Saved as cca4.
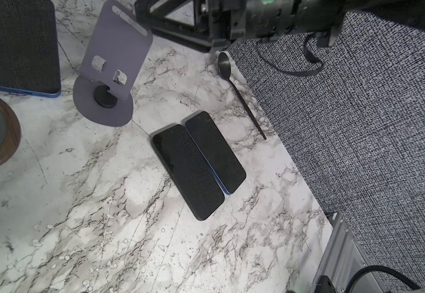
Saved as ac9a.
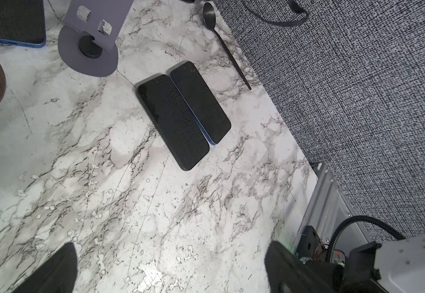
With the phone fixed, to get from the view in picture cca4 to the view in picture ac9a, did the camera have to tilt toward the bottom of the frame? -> yes
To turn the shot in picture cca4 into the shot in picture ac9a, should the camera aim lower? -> yes
